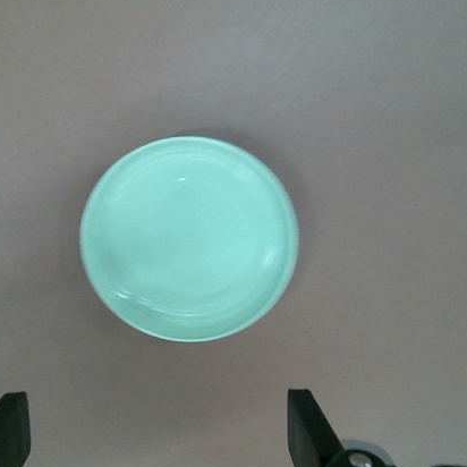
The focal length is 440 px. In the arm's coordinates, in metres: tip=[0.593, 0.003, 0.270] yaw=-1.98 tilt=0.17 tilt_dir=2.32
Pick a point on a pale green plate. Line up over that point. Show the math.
Pale green plate: at (188, 237)
Going straight down, the gripper lands at: (192, 226)
Offset right in the picture ≈ -0.004 m
Offset up in the picture ≈ -0.011 m
Picture right, in the arm's axes = (cos(yaw), sin(yaw)) = (cos(-1.98), sin(-1.98)) = (-0.398, -0.917)
Picture up, in the arm's axes = (-sin(yaw), cos(yaw)) = (0.917, -0.398)
Move = offset right * picture right + offset up * picture up = -0.004 * (-0.398, -0.917) + (-0.011) * (0.917, -0.398) = (-0.008, 0.008) m
Target = tip + move = (0.593, 0.003) + (-0.008, 0.008) = (0.585, 0.011) m
Length of the move = sqrt((-0.008)^2 + 0.008^2) = 0.011 m
Already lined up (within 0.02 m)? 0.011 < 0.02, so yes
